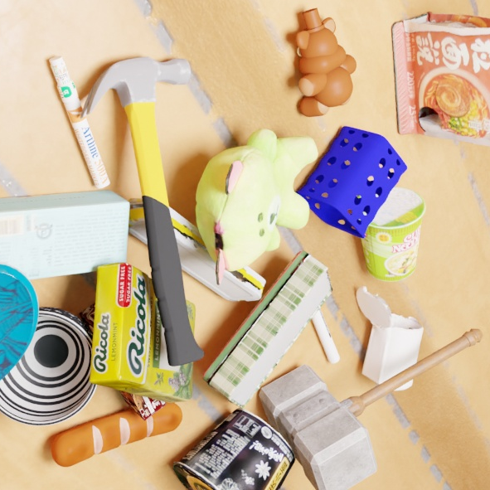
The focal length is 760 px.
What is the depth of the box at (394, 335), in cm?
112.1
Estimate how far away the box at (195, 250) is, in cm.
88.7
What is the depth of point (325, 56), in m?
0.903
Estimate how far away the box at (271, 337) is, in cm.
96.7
